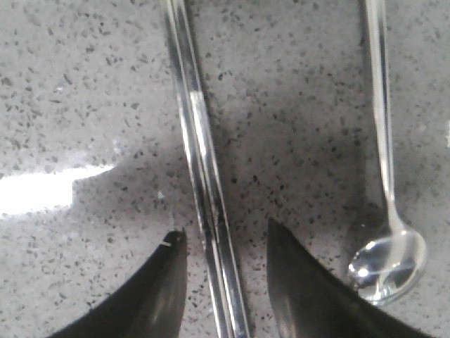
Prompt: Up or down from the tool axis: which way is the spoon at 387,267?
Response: Down

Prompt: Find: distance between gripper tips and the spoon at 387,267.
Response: Approx. 8.2 cm

